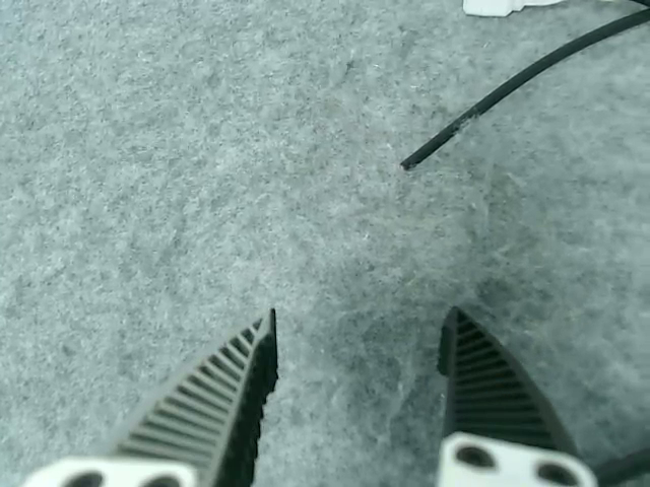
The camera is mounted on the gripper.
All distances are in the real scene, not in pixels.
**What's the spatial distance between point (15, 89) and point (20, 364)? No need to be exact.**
16 centimetres

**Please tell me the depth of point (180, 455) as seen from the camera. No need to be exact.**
8 centimetres

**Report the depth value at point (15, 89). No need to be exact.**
26 centimetres

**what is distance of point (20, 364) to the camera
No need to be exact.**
20 centimetres

